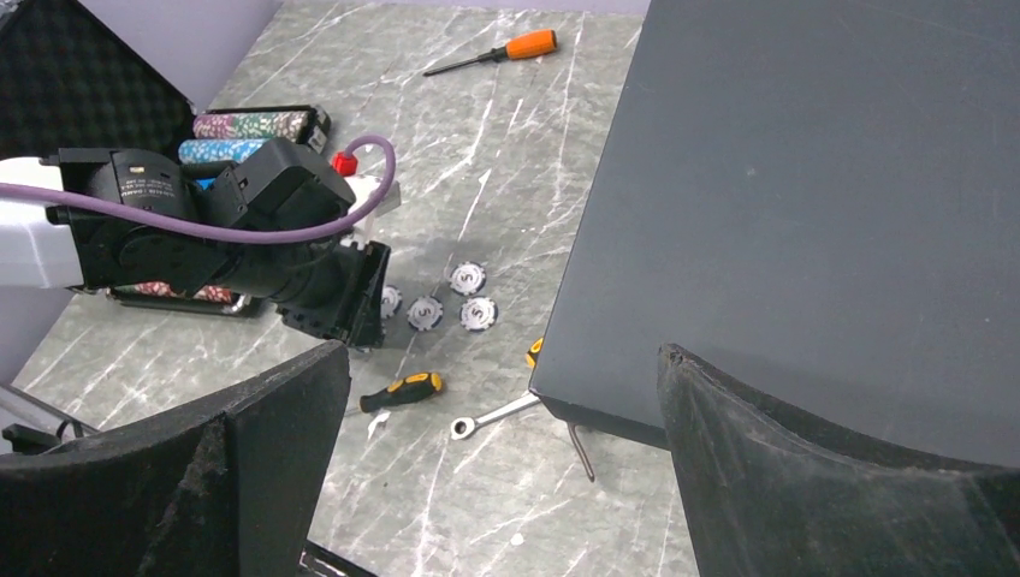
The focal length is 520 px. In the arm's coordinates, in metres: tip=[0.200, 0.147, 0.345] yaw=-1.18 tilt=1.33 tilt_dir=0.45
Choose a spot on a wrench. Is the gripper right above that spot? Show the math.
Wrench: at (466, 426)
Going straight down, the gripper lands at: (525, 380)
Offset right in the image: about -0.133 m
Offset up in the image: about 0.050 m, after correcting for the viewing angle (in raw pixels, the point is below the landing spot)
Image right, in the arm's axes = (cos(yaw), sin(yaw)) = (cos(-1.18), sin(-1.18)) = (0.381, -0.925)
Image up, in the arm's axes = (-sin(yaw), cos(yaw)) = (0.925, 0.381)
Move = offset right * image right + offset up * image up = -0.133 * (0.381, -0.925) + 0.050 * (0.925, 0.381) = (-0.004, 0.142) m
Target = tip + move = (0.200, 0.147) + (-0.004, 0.142) = (0.196, 0.289) m
Distance to move = sqrt((-0.004)^2 + 0.142^2) = 0.142 m
Lined up (within 0.02 m)? 0.142 >= 0.02, so no
